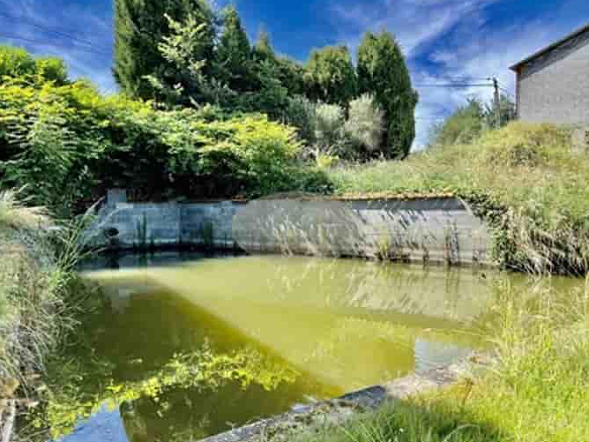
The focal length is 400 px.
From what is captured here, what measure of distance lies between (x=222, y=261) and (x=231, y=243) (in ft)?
4.21

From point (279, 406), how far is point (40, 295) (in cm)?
208

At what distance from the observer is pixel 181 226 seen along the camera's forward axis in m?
9.01

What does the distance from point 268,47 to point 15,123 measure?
10057 millimetres

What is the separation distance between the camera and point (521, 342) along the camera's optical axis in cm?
187

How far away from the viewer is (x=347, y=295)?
4820mm

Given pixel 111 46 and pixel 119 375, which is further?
pixel 111 46

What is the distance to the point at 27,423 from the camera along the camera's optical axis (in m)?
1.96

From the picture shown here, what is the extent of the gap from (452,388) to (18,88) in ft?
26.7

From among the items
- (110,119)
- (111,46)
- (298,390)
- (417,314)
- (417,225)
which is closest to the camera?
(298,390)

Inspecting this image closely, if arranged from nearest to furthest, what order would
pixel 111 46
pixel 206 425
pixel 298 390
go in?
pixel 206 425
pixel 298 390
pixel 111 46

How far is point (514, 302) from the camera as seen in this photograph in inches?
112

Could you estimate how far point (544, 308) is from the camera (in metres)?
2.45

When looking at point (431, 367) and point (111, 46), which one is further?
point (111, 46)

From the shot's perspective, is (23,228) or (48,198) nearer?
(23,228)

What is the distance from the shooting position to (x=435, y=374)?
6.30 feet

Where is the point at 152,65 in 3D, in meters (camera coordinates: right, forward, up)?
(-4.47, 12.65, 4.86)

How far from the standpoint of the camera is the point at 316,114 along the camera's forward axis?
1394cm

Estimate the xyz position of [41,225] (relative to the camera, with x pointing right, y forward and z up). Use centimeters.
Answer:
(-298, 473, -5)

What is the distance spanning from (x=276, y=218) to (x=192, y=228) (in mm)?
2163

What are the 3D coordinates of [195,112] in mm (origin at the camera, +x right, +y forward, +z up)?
(-2642, 10720, 2887)

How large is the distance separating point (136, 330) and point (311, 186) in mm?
5455

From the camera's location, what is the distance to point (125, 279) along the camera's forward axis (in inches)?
226
